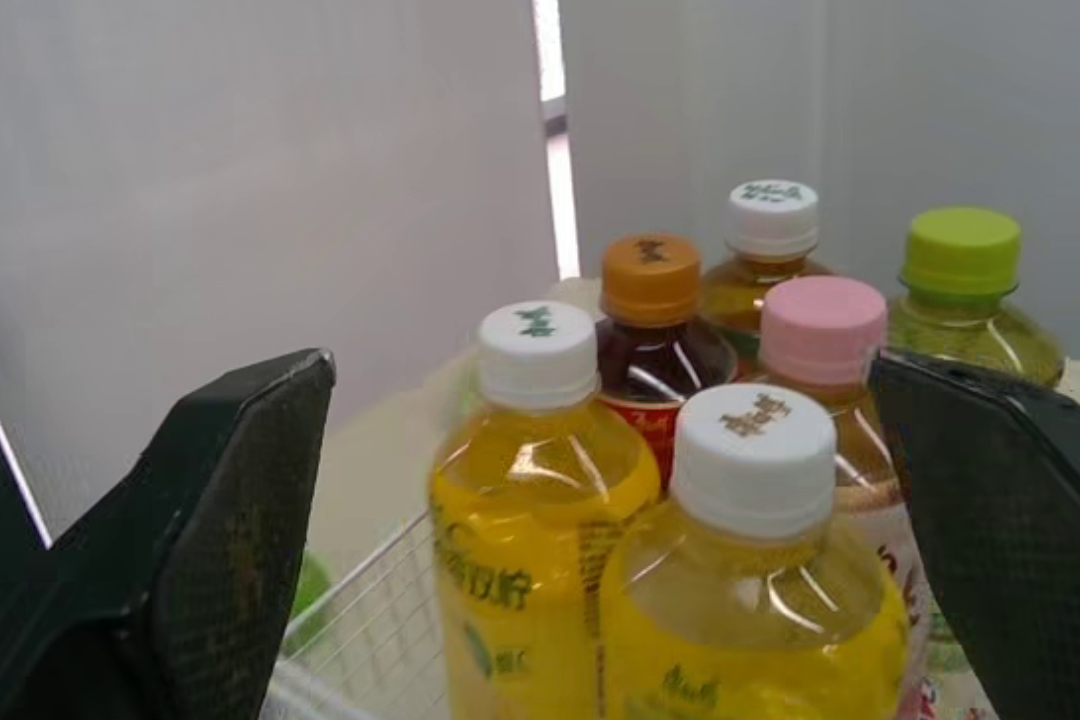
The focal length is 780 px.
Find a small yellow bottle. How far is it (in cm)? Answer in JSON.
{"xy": [754, 622], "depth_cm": 14.7}
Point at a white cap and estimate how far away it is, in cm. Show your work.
Position in the image: (754, 450)
Endpoints: (675, 454), (833, 468)
Size in the image = √((833 - 675)² + (468 - 454)²) = 159 px
True size ≈ 3.0 cm
Depth = focal length × true size / size in the image = 780 × 3.0 / 159 = 14.7 cm
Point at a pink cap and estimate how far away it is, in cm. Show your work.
Position in the image: (823, 325)
Endpoints: (760, 331), (885, 331)
Size in the image = 885 - 760 = 125 px
True size ≈ 3.1 cm
Depth = focal length × true size / size in the image = 780 × 3.1 / 125 = 19.3 cm
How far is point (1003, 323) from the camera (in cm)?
23.7
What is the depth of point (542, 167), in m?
1.007
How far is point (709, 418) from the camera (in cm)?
16.0
